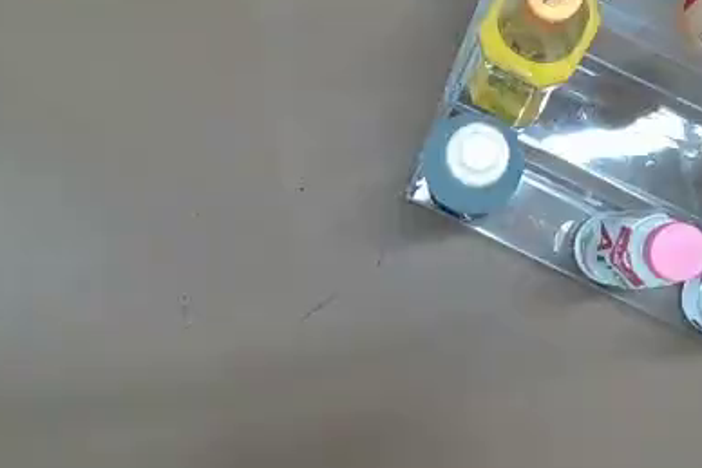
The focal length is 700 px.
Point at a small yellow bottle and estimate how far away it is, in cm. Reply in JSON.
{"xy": [540, 28], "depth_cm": 35.8}
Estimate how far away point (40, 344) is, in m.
0.680
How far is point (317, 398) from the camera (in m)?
0.673
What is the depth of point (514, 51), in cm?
39.2
